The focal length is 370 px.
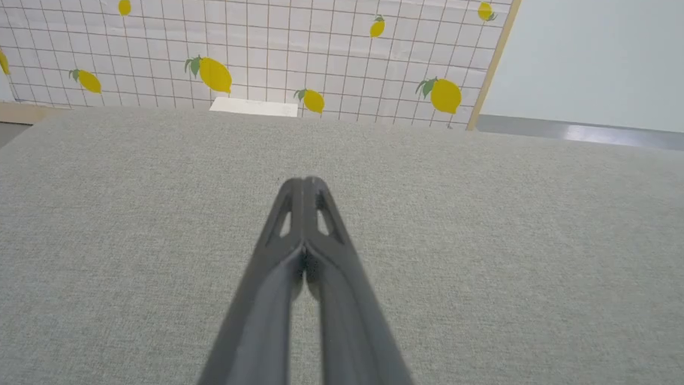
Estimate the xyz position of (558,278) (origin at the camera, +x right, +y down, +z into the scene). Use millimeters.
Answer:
(151, 60, 286)

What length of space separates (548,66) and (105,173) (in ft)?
3.837

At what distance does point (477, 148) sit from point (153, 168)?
0.335 metres

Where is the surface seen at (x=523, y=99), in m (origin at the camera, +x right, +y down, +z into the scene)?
(0.531, -0.278, 1.155)

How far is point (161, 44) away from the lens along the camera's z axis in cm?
80.4

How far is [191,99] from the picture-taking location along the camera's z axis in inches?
35.27

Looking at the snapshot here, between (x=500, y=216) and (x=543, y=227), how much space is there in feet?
0.112

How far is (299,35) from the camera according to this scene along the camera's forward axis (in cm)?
81.9

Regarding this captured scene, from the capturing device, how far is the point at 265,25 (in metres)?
0.799

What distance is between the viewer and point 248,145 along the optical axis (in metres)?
0.363

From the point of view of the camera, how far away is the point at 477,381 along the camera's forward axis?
0.218 m

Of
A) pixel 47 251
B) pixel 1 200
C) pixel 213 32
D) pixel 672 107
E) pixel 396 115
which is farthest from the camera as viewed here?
pixel 672 107

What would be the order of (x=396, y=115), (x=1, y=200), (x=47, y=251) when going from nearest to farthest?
1. (x=47, y=251)
2. (x=1, y=200)
3. (x=396, y=115)

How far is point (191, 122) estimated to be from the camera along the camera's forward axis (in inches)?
15.26

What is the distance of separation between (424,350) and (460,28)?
2.600 ft

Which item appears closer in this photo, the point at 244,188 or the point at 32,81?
the point at 244,188

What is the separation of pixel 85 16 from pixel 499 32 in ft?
3.095

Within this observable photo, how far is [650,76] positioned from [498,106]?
0.428 meters

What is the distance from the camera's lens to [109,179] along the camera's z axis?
291mm

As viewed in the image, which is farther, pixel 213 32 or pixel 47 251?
pixel 213 32

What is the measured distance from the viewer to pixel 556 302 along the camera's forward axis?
26.9 cm

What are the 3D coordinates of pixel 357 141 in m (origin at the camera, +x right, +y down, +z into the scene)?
(0.015, -0.055, 0.399)

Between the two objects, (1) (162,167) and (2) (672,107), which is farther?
(2) (672,107)
